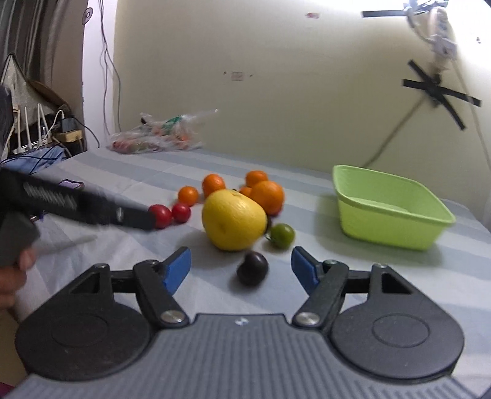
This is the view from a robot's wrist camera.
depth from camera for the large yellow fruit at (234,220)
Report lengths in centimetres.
About 20.8 cm from the camera.

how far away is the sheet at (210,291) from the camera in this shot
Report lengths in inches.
Estimated at 7.1 in.

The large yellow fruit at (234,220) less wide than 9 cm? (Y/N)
Y

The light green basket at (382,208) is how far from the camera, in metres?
0.201 m or so.

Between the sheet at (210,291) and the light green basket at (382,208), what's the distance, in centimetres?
Straight line: 18.4 cm.

